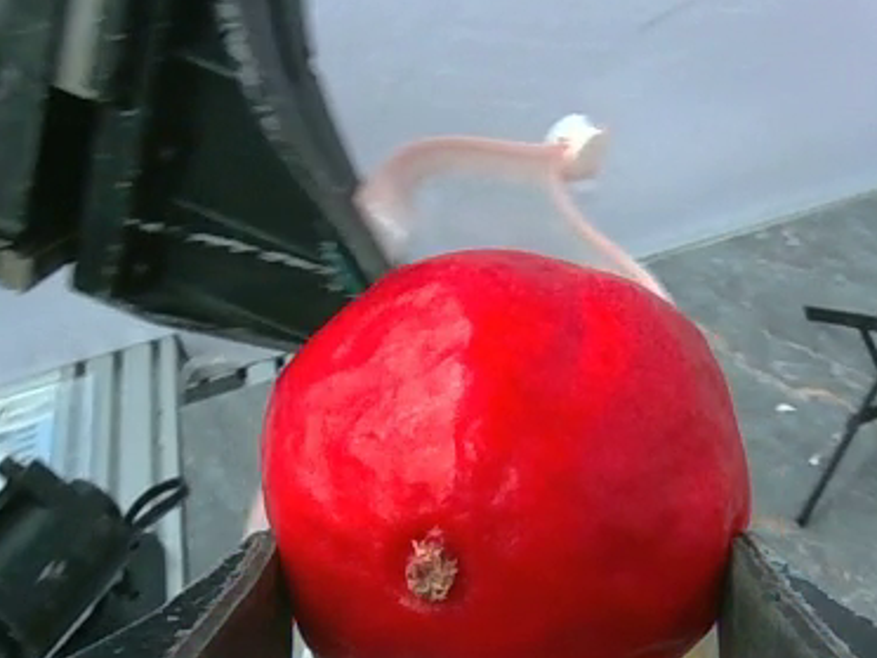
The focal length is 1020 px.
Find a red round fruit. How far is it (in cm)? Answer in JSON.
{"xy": [508, 458], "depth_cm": 11.8}
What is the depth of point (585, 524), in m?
0.120
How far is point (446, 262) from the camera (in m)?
0.136
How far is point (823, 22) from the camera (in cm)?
76.1
